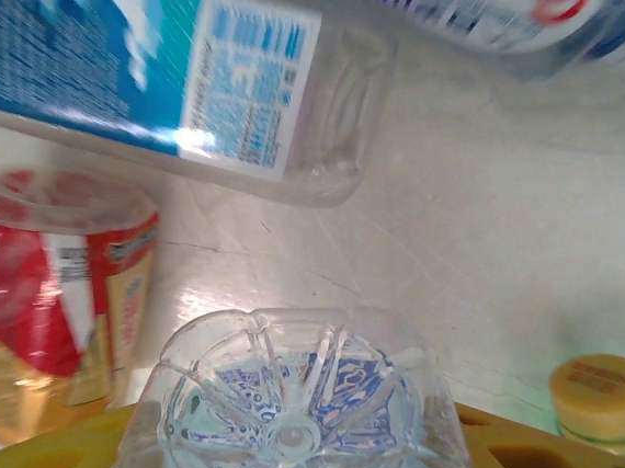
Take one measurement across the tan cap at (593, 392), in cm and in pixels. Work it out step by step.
Physical size ≈ 2.9 cm
Opposite edges: (593, 355), (593, 438)
Apparent size = 438 - 355 = 83 px
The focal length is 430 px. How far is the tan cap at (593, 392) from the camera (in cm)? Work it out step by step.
Distance = focal length * physical size / apparent size = 430 * 2.9 / 83 = 15.0 cm
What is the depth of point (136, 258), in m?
0.145
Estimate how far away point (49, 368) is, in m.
0.138
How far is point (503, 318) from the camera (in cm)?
17.1
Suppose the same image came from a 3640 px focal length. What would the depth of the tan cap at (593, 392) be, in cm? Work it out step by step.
Distance = focal length * physical size / apparent size = 3640 * 2.9 / 83 = 127.2 cm
